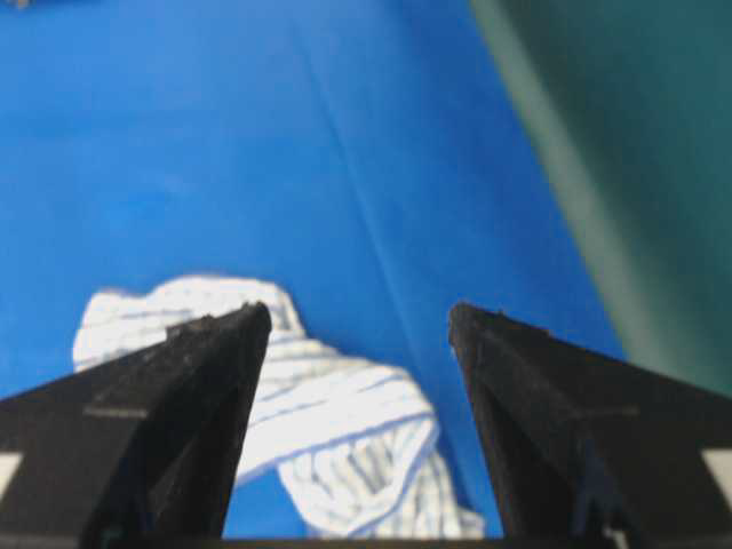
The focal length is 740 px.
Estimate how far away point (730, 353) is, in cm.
51.2
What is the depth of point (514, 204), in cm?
58.0
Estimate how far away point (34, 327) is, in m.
0.488
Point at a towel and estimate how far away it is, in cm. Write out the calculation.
Position in the image: (333, 424)
Opposite edges: (240, 484), (334, 348)
Span in pixels = √((334 - 240)² + (484 - 348)²) = 165 px
Actual span ≈ 10.4 cm
Depth = focal length · actual span / span in pixels = 740 · 10.4 / 165 = 46.6 cm
